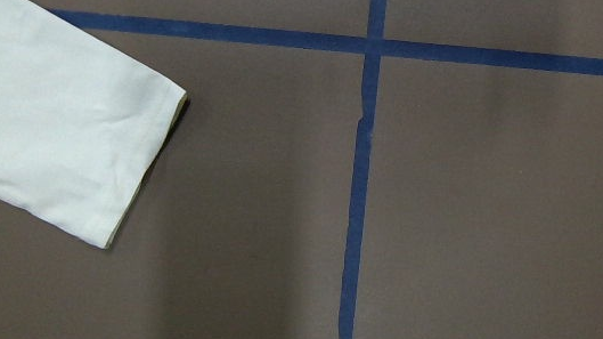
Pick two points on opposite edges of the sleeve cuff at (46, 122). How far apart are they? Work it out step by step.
Actual span ≈ 12.0 cm
Endpoints: (5, 201), (92, 37)
Span in the image = √((92 − 5)² + (201 − 37)²) = 186 px
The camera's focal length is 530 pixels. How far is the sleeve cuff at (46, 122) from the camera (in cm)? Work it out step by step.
Depth = focal length × actual span ÷ span in the image = 530 × 12.0 ÷ 186 = 34.2 cm
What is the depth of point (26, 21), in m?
0.329
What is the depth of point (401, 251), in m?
0.333
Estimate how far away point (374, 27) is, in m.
0.322
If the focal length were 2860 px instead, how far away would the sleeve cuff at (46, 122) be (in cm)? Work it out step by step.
Depth = focal length × actual span ÷ span in the image = 2860 × 12.0 ÷ 186 = 184.5 cm
